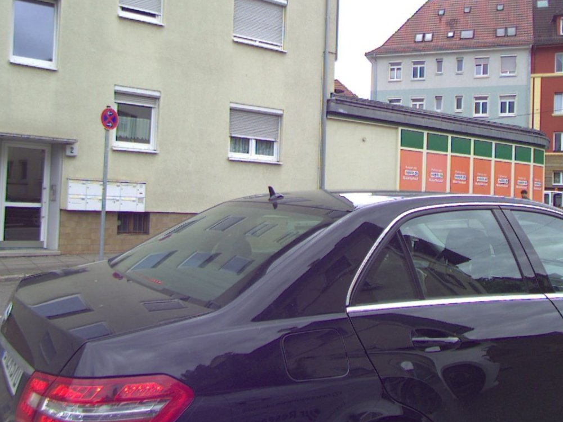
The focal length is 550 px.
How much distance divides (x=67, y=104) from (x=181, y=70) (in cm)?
284

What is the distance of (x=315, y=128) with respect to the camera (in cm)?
1554

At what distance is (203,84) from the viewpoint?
13549 millimetres

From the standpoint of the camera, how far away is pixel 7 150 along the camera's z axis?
1322cm

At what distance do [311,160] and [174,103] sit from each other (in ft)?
14.0

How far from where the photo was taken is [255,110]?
14.6 metres

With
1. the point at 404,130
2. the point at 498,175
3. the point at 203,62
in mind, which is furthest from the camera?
the point at 498,175

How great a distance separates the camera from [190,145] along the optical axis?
13.4 metres

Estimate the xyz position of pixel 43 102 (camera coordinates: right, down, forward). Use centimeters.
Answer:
(-501, -220, 1153)

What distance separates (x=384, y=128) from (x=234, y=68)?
545cm

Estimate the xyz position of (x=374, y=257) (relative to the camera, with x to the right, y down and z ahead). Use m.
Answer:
(0.60, 0.29, 3.63)

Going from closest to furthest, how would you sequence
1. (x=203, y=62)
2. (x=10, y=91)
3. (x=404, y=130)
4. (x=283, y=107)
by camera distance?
(x=10, y=91)
(x=203, y=62)
(x=283, y=107)
(x=404, y=130)

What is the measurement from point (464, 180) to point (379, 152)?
3973mm

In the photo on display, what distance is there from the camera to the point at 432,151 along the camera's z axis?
18.2 m

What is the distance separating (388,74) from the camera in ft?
173

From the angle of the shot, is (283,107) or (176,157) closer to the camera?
(176,157)

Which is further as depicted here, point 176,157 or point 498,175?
point 498,175

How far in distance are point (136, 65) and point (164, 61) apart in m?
0.73

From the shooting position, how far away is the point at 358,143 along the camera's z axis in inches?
650

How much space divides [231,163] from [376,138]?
513 centimetres

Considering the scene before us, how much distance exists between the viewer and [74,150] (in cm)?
1194

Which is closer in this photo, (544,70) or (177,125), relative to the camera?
(177,125)

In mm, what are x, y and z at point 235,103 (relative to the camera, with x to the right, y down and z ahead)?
(-1167, -2651, 14144)
